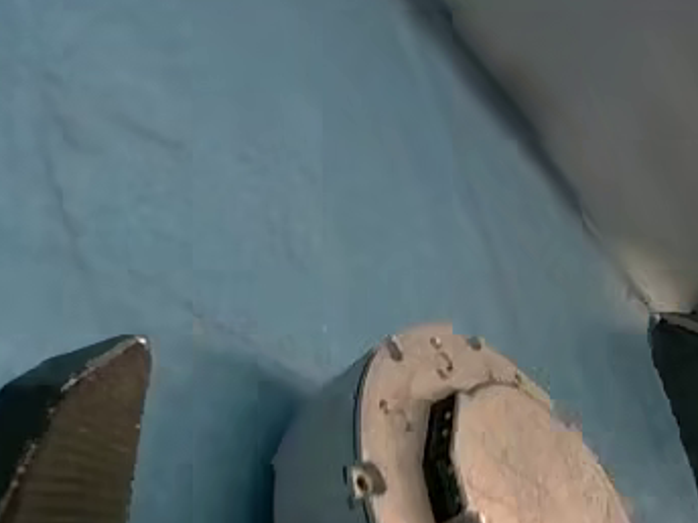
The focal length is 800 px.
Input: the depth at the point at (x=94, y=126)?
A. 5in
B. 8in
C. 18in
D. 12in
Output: B. 8in
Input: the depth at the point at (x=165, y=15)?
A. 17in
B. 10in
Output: B. 10in
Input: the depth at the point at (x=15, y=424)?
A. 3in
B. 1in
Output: A. 3in
